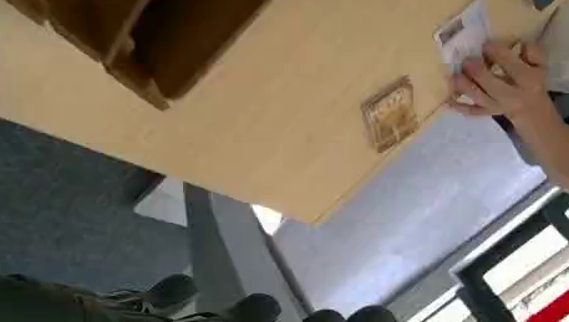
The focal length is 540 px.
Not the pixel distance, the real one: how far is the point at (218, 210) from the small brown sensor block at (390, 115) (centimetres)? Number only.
98.1

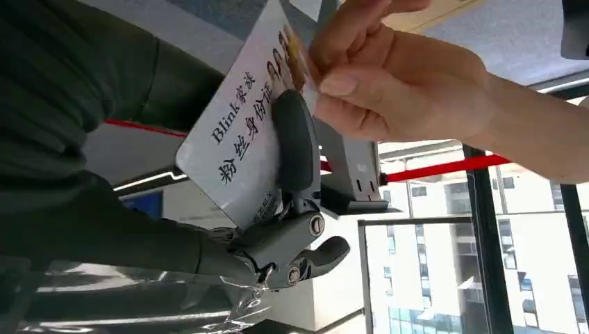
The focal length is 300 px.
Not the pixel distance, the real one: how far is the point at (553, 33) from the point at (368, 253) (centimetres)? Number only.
272.0

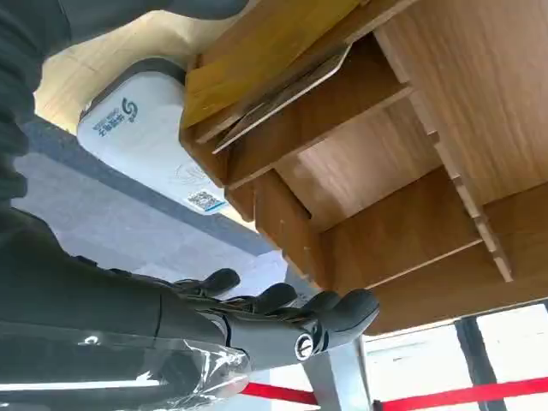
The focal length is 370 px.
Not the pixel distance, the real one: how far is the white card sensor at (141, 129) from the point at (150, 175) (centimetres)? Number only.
4.6

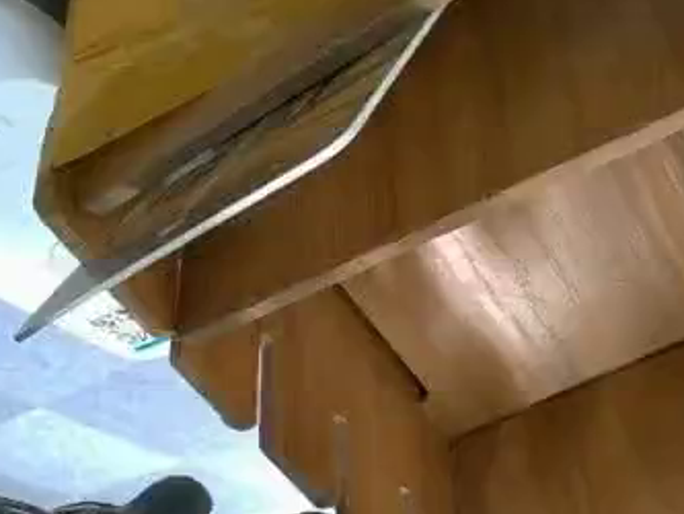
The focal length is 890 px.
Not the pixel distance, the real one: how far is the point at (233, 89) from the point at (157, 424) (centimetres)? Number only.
219.0

